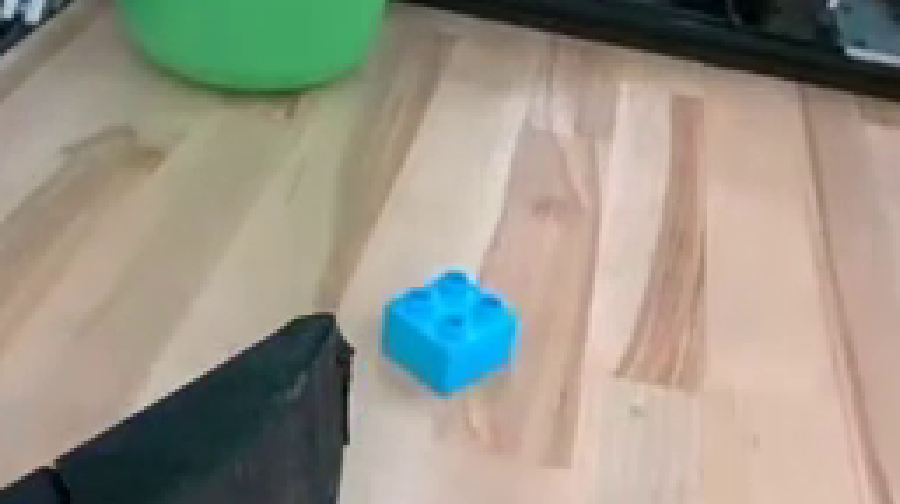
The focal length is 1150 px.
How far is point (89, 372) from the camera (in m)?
0.35
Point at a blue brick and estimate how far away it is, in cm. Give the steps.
Position in the image: (446, 323)
Endpoints: (397, 298), (499, 366)
Span in pixels = sqrt((499 - 397)^2 + (366 - 298)^2) = 123 px
Real span: about 4.0 cm
Depth = focal length * real span / span in pixels = 1150 * 4.0 / 123 = 37.4 cm
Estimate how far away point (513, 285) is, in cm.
42.5
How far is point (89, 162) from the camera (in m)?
0.44
